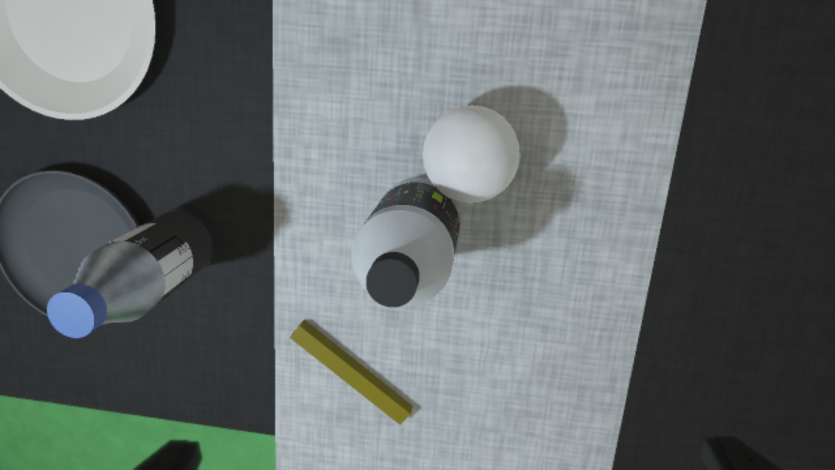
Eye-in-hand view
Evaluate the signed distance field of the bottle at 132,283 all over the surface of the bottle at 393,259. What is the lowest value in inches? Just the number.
5.3
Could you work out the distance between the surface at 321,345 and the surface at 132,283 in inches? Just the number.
6.5
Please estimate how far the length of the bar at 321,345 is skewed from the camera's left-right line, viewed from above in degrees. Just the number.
40
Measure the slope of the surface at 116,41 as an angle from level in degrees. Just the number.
0
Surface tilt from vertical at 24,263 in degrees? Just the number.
66
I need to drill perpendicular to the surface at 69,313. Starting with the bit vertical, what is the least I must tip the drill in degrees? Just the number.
0
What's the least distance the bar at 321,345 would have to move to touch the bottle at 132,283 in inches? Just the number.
3.5
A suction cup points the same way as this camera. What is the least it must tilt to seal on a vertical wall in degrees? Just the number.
71
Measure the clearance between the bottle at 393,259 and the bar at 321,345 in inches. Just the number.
3.9
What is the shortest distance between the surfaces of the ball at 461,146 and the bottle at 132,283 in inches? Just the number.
7.3
